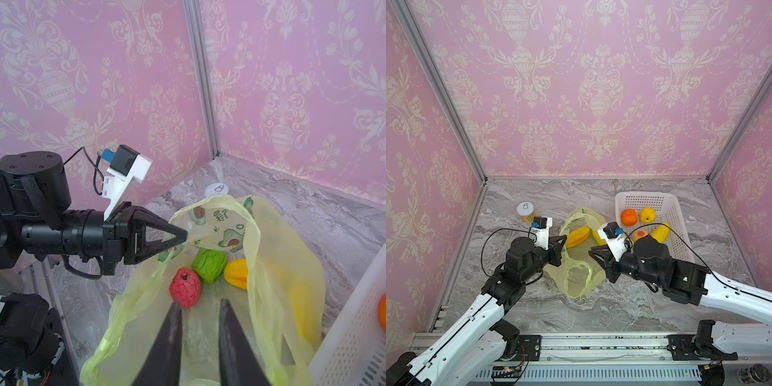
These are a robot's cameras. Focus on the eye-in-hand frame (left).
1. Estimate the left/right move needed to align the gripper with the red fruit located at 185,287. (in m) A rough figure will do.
0.02m to the left to line up with the red fruit located at 185,287.
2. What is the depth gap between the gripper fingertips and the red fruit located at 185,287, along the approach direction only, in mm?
238mm along the approach axis.
